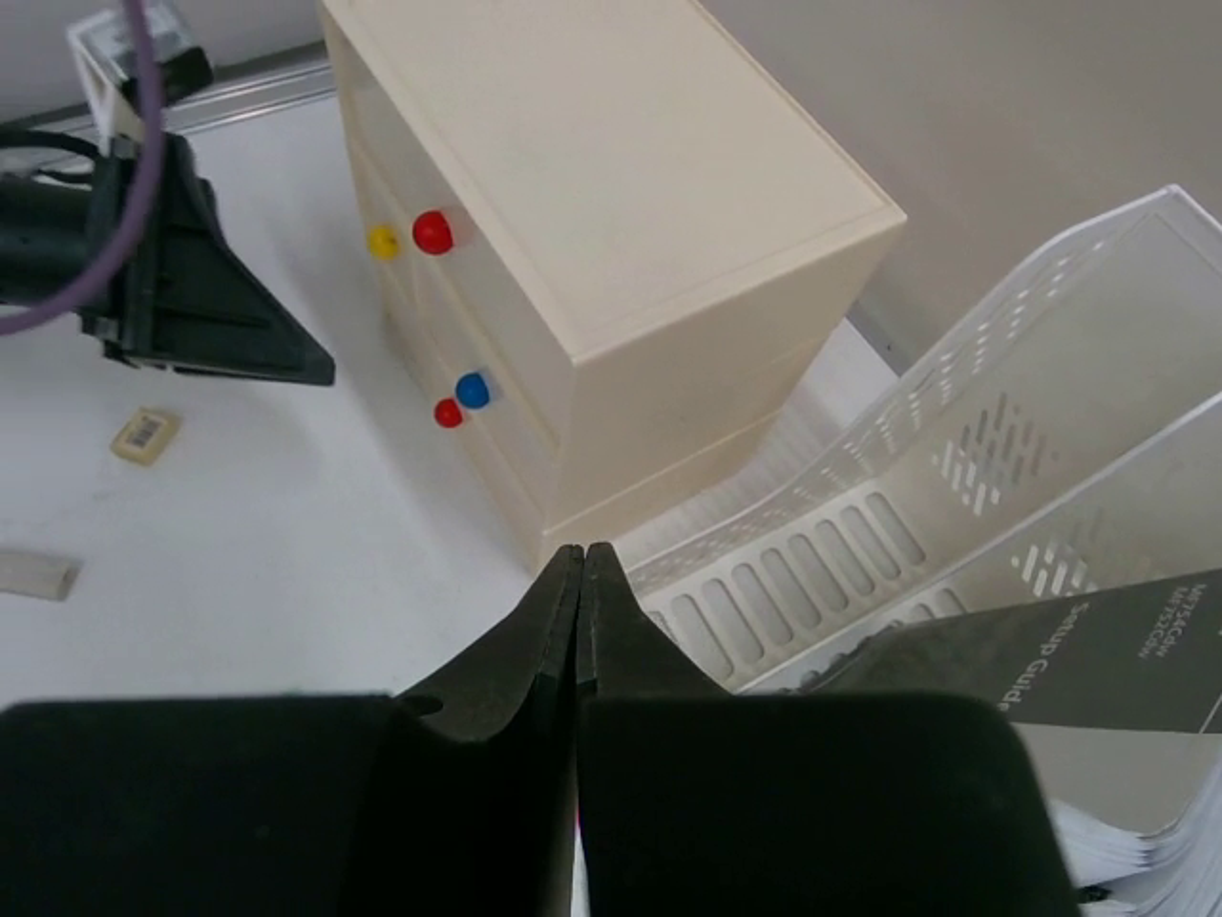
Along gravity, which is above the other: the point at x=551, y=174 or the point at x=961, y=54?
The point at x=551, y=174.
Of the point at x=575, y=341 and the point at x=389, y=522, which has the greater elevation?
The point at x=575, y=341.
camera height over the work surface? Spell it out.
Four hundred fifty-eight millimetres.
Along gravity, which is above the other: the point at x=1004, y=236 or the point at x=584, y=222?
The point at x=584, y=222.
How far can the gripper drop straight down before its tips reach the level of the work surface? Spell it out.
Three hundred eighteen millimetres.
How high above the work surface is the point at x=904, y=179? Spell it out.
One hundred eight millimetres.
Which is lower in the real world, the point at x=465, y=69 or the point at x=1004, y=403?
The point at x=1004, y=403.
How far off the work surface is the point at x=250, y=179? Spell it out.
Zero millimetres.
